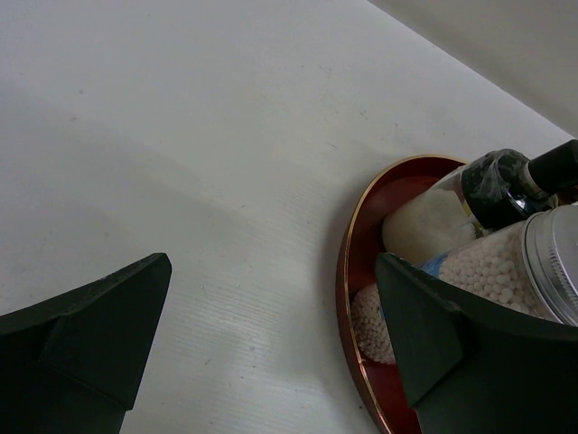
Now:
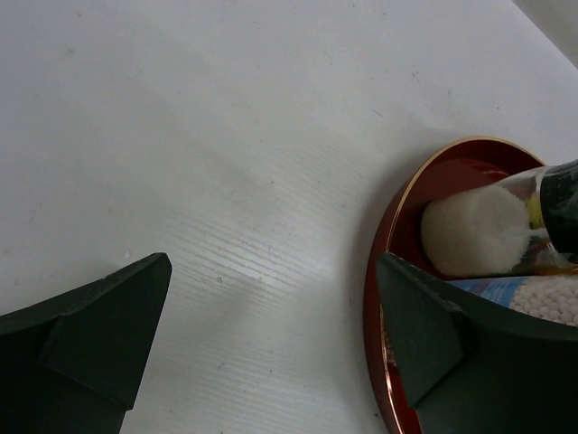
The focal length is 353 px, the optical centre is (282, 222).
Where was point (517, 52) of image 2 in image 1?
[454, 89]
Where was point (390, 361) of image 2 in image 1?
[366, 352]
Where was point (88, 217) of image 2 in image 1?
[89, 241]
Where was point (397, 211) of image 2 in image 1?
[353, 219]
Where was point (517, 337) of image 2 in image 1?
on the gripper
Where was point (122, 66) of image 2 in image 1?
[114, 125]
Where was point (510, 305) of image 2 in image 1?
[440, 269]
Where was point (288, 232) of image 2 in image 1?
[261, 246]
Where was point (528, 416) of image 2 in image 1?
on the gripper
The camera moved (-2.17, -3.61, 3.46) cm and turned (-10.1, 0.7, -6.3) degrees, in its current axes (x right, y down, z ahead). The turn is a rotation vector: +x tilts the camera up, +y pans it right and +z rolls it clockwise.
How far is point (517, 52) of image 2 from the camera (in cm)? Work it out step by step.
In image 1: (454, 89)
Lens distortion: small
Corrected for the turn = (454, 89) rotated by (10.1, -0.7, 6.3) degrees = (481, 35)
Shift in x = 481 - 517 = -36 px
Pixels from centre = 481 - 282 = 199 px
Depth = (focal length * move right - pixels from centre * move ahead) / shift = (353 * (-2.17) - 199 * 3.46) / (-36) = (-766.01 - 688.54) / (-36) = -1454.55 / (-36) = 40.4 cm
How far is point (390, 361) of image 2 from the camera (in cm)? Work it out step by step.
In image 1: (366, 352)
Lens distortion: small
Corrected for the turn = (366, 352) rotated by (10.1, -0.7, 6.3) degrees = (347, 292)
Shift in y = 292 - 361 = -69 px
Pixels from centre = 292 - 222 = 70 px
Depth = (focal length * move down - pixels from centre * move ahead) / shift = (353 * (-3.61) - 70 * 3.46) / (-69) = (-1274.33 - 242.2) / (-69) = -1516.53 / (-69) = 22.0 cm
